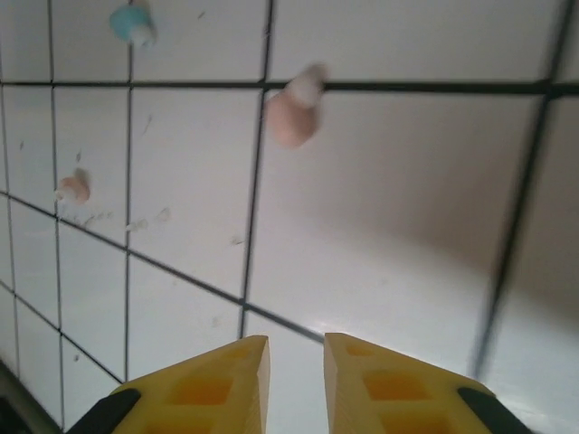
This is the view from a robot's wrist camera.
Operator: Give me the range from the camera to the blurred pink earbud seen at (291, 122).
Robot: 14.1 centimeters.
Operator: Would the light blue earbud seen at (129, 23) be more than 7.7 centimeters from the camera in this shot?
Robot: yes
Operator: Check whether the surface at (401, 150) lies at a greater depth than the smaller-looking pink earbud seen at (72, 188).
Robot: no
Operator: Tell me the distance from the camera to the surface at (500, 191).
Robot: Somewhere near 10.5 centimeters.
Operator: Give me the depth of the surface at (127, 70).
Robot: 20.4 centimeters, roughly.
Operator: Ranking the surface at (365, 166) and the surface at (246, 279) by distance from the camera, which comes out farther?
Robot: The surface at (246, 279) is the farther one.
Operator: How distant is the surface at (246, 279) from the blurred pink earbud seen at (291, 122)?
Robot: It comes to 7.5 centimeters.
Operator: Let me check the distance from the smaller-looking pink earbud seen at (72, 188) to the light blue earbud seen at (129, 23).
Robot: ~11.5 centimeters
